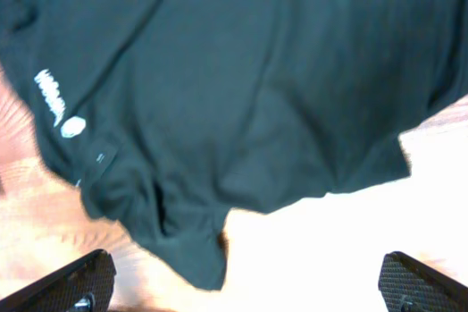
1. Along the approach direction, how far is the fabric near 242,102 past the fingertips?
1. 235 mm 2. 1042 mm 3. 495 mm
1.
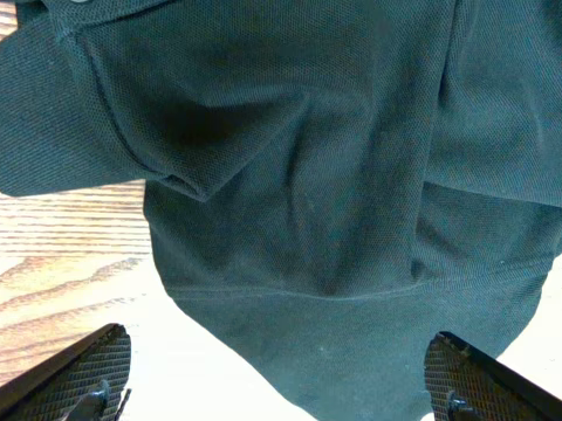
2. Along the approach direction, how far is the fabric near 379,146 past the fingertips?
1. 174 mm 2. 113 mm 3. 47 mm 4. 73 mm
4.
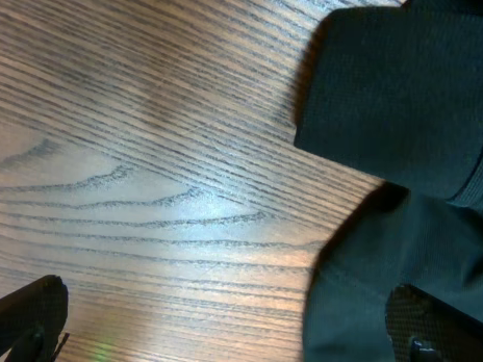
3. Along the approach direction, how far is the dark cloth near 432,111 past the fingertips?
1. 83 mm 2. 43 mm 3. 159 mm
2.
